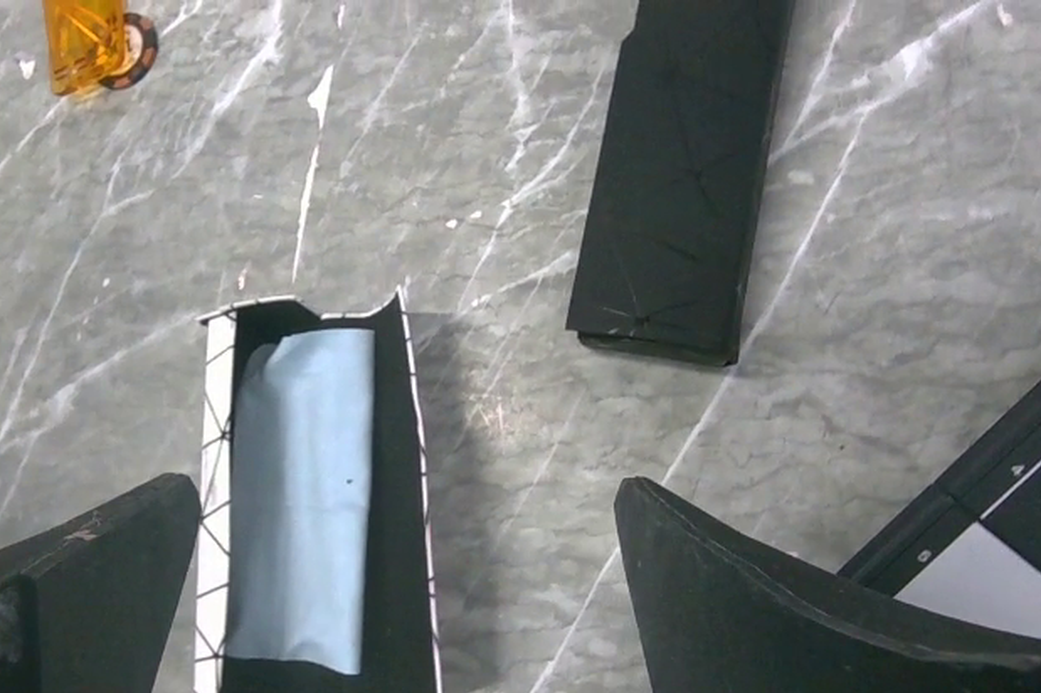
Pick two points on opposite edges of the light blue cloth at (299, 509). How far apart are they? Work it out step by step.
Real span ≈ 13.4 cm
Endpoints: (295, 660), (305, 334)
Span in the image = √((305 - 295)² + (660 - 334)²) = 326 px
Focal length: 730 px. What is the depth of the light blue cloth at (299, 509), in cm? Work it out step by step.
Depth = focal length × real span / span in the image = 730 × 13.4 / 326 = 30.0 cm
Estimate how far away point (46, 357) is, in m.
0.36
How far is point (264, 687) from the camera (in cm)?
28.4
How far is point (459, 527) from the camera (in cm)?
28.8
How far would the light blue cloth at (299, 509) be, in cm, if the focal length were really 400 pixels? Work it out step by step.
Depth = focal length × real span / span in the image = 400 × 13.4 / 326 = 16.4 cm
